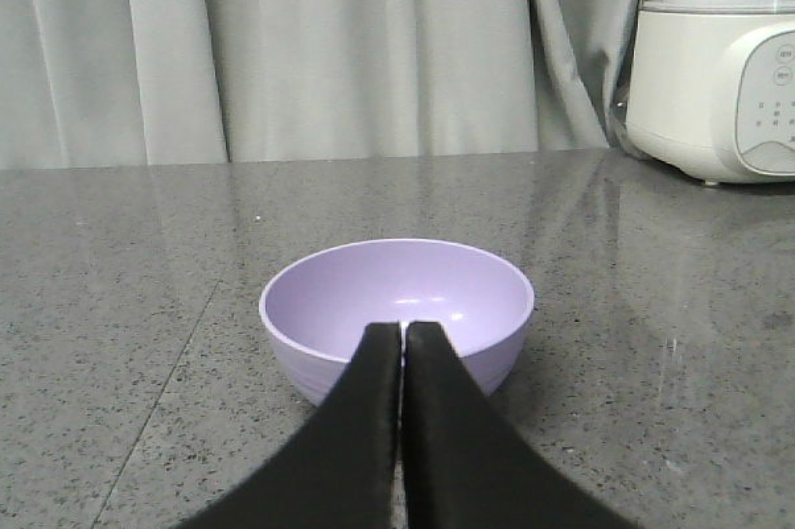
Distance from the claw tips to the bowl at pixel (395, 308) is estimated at 26.1 cm.
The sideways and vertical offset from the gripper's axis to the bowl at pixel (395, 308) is 0.3 cm left and 12.0 cm down.
